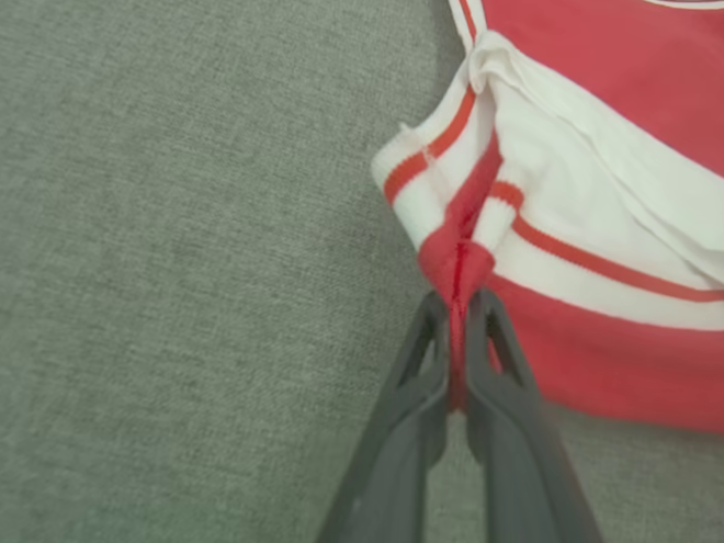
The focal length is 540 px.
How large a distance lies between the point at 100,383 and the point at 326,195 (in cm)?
7.0

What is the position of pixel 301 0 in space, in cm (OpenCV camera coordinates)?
(-2.0, -9.3, 18.9)

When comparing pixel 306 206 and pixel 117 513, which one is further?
pixel 306 206

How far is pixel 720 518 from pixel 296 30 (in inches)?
7.76

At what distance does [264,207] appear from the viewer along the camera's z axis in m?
0.145

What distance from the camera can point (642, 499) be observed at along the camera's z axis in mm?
129

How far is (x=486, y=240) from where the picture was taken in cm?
11.2

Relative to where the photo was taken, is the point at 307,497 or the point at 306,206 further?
the point at 306,206

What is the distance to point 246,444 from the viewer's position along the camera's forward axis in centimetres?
12.0

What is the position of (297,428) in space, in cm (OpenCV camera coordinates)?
(-1.4, 3.6, 12.3)

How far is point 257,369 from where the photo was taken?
127mm

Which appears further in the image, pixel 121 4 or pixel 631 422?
pixel 121 4

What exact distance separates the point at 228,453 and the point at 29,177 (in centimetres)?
8.1

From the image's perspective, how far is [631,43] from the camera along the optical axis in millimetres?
230

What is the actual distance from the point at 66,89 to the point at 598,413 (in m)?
0.165

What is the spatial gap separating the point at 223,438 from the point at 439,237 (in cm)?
6.4

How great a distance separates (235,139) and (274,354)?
62 millimetres

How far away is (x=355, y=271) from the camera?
0.140 m

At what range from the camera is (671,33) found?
0.789 ft

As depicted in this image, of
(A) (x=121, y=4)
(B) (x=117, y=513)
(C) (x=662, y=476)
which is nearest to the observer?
(B) (x=117, y=513)

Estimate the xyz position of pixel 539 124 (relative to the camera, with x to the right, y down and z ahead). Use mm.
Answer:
(47, -39, 136)

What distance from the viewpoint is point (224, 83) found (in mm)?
162

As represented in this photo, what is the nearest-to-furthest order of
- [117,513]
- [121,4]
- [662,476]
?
[117,513], [662,476], [121,4]
